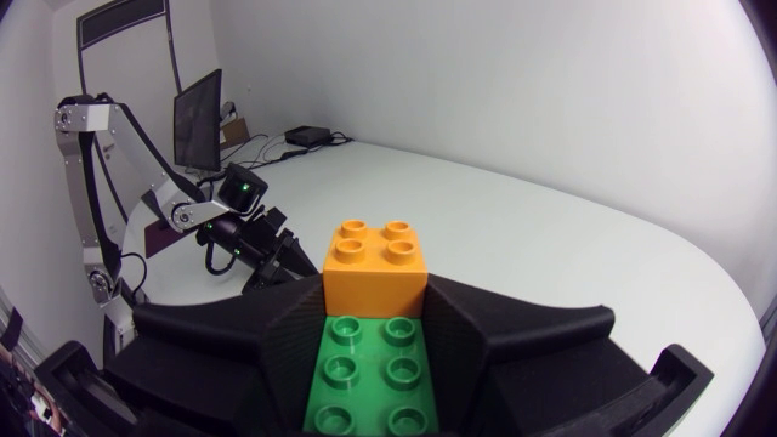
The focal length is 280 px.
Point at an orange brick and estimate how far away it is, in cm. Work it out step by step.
Pixel: (376, 274)
Opposite edges: (323, 268), (425, 268)
Span in the image = 425 - 323 = 102 px
Real span ≈ 3.4 cm
Depth = focal length * real span / span in the image = 280 * 3.4 / 102 = 9.3 cm
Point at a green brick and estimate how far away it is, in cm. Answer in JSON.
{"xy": [370, 387], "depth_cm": 7.0}
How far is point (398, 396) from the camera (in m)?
0.067
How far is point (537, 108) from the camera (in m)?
0.564
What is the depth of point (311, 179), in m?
0.838
